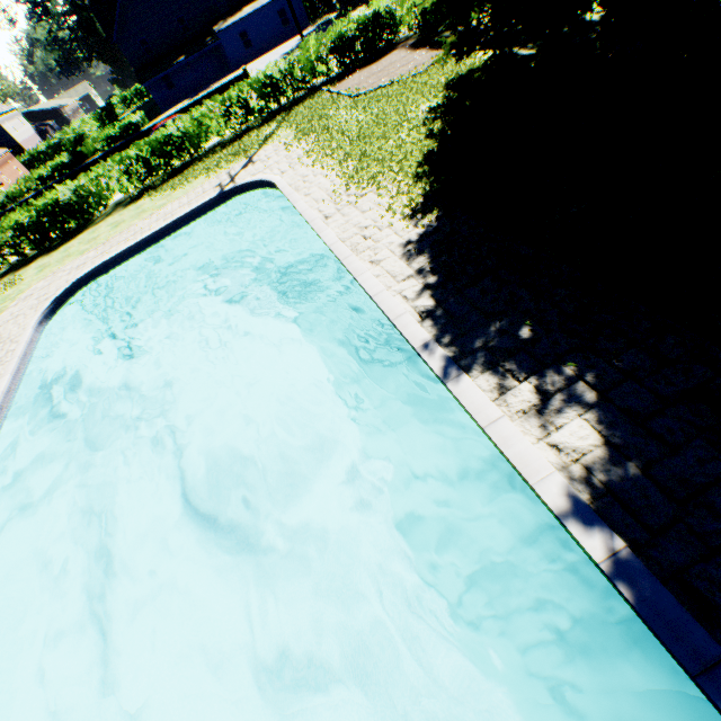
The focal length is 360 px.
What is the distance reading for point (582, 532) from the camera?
3.41 metres

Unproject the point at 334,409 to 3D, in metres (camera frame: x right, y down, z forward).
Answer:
(-0.63, 1.17, 8.64)

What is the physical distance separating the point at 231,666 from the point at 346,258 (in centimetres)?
768

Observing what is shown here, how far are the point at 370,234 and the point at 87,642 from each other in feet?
33.4

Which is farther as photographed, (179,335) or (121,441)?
(179,335)

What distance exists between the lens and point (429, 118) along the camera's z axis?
36.8ft

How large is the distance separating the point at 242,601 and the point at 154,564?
8.46 feet

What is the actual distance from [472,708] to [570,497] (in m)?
3.17

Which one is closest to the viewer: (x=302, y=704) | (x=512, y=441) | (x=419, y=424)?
(x=512, y=441)

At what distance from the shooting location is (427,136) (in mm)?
10367

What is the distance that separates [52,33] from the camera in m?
69.9

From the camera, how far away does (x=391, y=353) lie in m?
9.15

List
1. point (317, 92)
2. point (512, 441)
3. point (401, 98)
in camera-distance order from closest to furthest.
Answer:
point (512, 441)
point (401, 98)
point (317, 92)

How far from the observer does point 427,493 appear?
6.46 m

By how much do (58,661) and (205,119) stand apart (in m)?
21.8

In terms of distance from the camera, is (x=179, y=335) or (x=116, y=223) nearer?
(x=179, y=335)

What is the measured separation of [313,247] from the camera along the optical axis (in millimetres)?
13398

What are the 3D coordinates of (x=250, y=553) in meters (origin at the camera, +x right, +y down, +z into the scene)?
(-2.14, 3.76, 7.01)

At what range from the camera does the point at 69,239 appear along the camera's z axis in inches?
739

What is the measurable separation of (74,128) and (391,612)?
136 ft

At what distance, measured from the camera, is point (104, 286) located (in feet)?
47.9

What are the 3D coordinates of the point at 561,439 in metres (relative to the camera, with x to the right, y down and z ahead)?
(2.25, 0.89, 4.03)

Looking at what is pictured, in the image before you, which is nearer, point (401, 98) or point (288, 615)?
point (288, 615)
